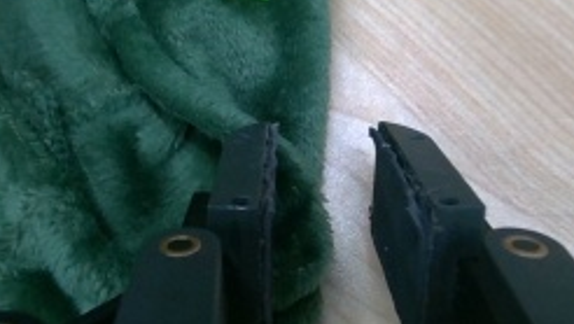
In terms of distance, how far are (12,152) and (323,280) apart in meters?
0.066

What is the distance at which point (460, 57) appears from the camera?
12.9 centimetres

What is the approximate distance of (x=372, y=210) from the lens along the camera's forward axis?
114mm

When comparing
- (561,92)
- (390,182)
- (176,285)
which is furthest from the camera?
(561,92)

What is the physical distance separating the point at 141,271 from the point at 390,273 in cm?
4.5

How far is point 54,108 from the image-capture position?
10.6cm

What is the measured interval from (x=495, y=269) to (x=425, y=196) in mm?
15

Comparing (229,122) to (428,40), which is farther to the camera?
(428,40)

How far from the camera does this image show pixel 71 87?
10.9 centimetres

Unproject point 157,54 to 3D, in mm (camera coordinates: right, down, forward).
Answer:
(-28, -23, 107)

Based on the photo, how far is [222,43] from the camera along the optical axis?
11.2 cm

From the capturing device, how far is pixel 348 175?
0.117 meters

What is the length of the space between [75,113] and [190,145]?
26 millimetres

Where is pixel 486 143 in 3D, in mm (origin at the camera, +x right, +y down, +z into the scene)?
(48, -5, 123)

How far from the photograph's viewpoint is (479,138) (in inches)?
4.88

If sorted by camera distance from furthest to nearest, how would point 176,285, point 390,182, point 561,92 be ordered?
1. point 561,92
2. point 390,182
3. point 176,285

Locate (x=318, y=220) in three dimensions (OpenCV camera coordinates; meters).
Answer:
(0.006, 0.011, 0.096)

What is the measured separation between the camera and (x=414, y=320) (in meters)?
0.079

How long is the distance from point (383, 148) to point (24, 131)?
69 mm

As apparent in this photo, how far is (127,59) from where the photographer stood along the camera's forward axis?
0.351ft

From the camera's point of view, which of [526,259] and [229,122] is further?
[229,122]

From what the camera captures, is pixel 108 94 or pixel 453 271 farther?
pixel 108 94

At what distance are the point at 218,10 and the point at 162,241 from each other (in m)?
0.064
